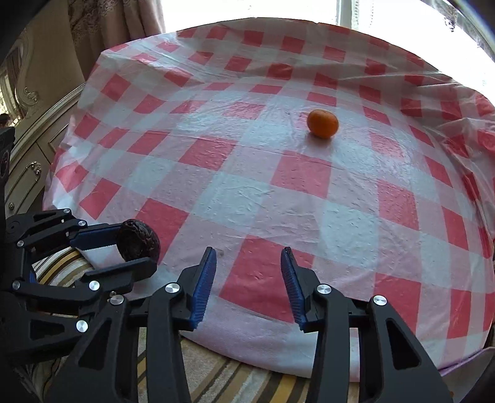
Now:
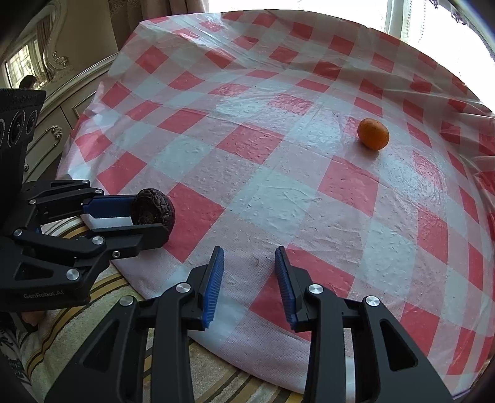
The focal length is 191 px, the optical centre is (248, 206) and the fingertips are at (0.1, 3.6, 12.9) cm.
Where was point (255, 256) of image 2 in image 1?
[219, 250]
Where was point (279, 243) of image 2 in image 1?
[238, 235]
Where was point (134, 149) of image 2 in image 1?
[108, 175]
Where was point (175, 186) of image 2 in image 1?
[146, 201]
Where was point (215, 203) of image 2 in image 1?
[180, 210]
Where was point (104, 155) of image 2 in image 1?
[83, 184]
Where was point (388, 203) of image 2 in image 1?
[342, 184]
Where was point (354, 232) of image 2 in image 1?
[309, 215]
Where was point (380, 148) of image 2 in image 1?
[331, 135]
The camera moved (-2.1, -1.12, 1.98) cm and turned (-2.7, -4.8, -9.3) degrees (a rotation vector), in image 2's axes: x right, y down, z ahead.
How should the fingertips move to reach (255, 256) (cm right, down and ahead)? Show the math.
Same point in image 1: (219, 250)
Lens distortion: small
Without the rotation = (219, 250) rotated by (2.7, 4.8, 9.3) degrees = (229, 236)
Parallax in x = 229 - 255 = -26 px
Pixels from centre = 229 - 248 = -19 px
Depth = (focal length * move right - pixels from centre * move ahead) / parallax = (191 * (-2.1) - (-19) * 1.98) / (-26) = (-401.1 - (-37.62)) / (-26) = -363.48 / (-26) = 14.0 cm
Right of the camera = (x - centre x) * depth / focal length = (255 - 248) * 14.0 / 191 = 0.5 cm
Down from the camera = (y - centre y) * depth / focal length = (256 - 206) * 14.0 / 191 = 3.7 cm
From the fingertips = (right, down, depth) - fingertips = (0.5, 3.7, 14.0) - (0.1, 3.6, 12.9) = (0.4, 0.1, 1.1) cm
Is that point where the fingertips would close? maybe
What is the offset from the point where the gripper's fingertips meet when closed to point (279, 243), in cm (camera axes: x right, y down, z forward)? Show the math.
Same point in image 1: (238, 235)
Lens distortion: small
Without the rotation = (238, 235) rotated by (2.7, 4.8, 9.3) degrees = (250, 225)
Parallax in x = 250 - 279 = -29 px
Pixels from centre = 250 - 248 = 2 px
Depth = (focal length * move right - pixels from centre * move ahead) / parallax = (191 * (-2.1) - 2 * 1.98) / (-29) = (-401.1 - 3.96) / (-29) = -405.06 / (-29) = 14.0 cm
Right of the camera = (x - centre x) * depth / focal length = (279 - 248) * 14.0 / 191 = 2.3 cm
Down from the camera = (y - centre y) * depth / focal length = (243 - 206) * 14.0 / 191 = 2.7 cm
From the fingertips = (right, down, depth) - fingertips = (2.3, 2.7, 14.0) - (0.1, 3.6, 12.9) = (2.2, -0.9, 1.1) cm
Is that point where the fingertips would close? maybe
